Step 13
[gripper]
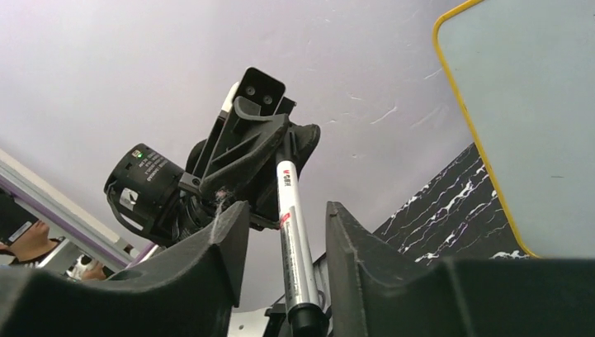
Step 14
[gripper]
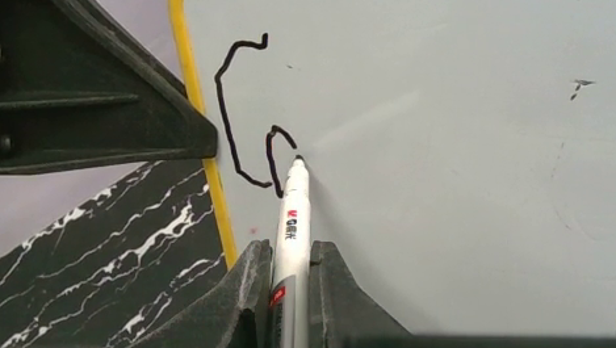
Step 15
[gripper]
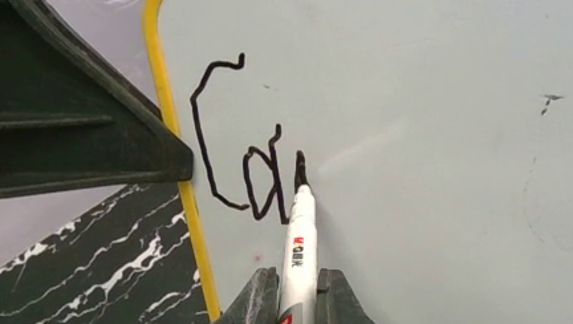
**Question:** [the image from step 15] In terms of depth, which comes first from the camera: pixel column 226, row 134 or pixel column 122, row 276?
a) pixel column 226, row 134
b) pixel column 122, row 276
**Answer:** a) pixel column 226, row 134

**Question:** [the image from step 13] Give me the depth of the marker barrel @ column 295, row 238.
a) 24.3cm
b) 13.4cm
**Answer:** b) 13.4cm

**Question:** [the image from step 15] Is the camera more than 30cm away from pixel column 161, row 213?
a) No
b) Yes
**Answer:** b) Yes

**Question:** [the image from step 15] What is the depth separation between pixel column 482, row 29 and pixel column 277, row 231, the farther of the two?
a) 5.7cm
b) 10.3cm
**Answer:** a) 5.7cm

